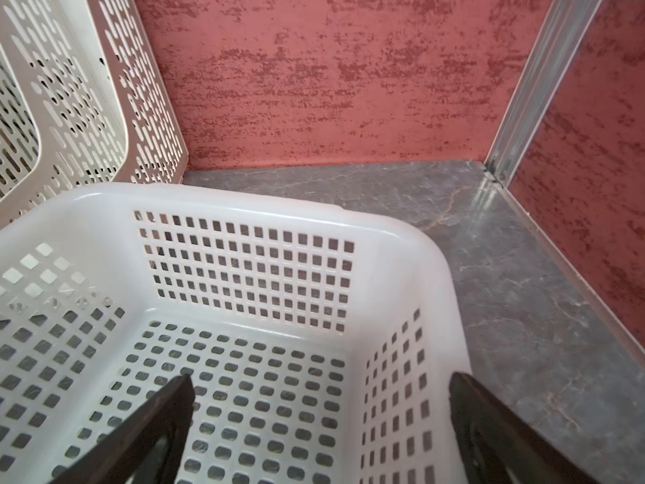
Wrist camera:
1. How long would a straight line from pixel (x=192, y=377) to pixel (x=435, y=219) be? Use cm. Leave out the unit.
29.5
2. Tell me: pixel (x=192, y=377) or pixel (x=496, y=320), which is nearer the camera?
pixel (x=192, y=377)
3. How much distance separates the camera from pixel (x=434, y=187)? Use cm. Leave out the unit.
37.4
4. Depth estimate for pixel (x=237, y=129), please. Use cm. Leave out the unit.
39.8
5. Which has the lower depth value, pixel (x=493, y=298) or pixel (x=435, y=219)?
pixel (x=493, y=298)
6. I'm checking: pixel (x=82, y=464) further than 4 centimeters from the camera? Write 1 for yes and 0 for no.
1
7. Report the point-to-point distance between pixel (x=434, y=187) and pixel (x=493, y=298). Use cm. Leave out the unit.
16.6
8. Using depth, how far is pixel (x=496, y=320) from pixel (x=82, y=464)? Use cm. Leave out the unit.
27.6
